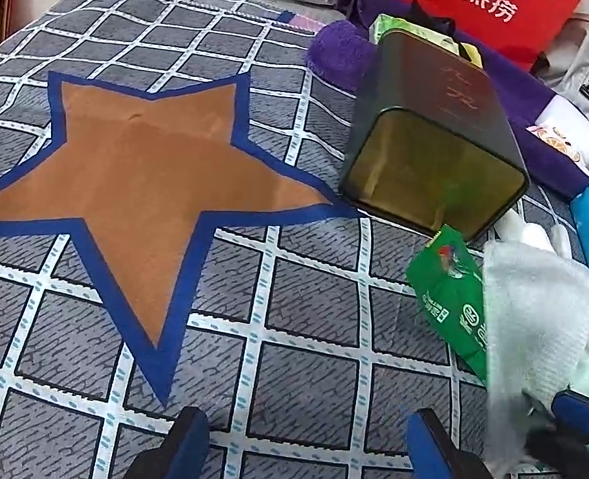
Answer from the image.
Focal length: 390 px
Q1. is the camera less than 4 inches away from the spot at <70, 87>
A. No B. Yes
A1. A

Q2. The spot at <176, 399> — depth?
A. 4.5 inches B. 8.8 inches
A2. A

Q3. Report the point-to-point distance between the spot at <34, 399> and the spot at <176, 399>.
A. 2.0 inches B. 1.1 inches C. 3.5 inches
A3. A

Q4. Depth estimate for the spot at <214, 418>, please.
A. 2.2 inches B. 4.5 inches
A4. B

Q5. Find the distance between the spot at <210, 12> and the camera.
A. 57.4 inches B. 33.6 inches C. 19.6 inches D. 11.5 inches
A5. D

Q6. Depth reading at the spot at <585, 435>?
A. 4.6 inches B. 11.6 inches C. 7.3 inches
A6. A

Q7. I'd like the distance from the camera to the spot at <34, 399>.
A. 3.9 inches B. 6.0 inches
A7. A

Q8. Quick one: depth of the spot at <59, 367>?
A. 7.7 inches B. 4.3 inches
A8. B

